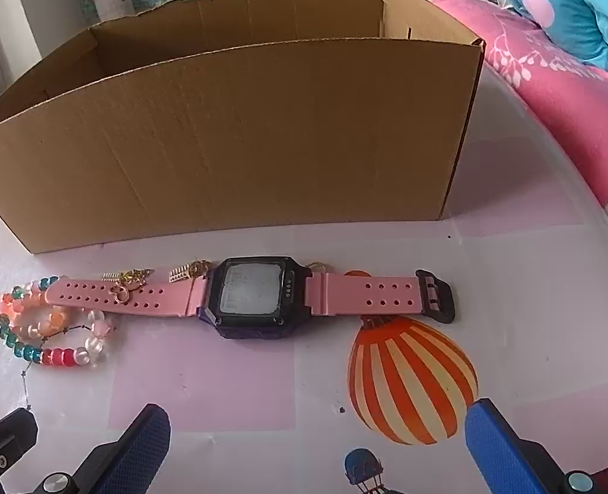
The distance separating the open cardboard box @ (223, 152) and point (162, 126) is roughly 3.4 centimetres.
In camera coordinates, the open cardboard box @ (223, 152) has a depth of 17.5 centimetres.
The distance between the lens and the pink-strapped digital watch @ (253, 297) is 15.5 centimetres.
Between point (162, 126) and point (461, 452), the one that lies farther from the camera is point (162, 126).
The distance between the lens and point (497, 400) is 13.5 centimetres.
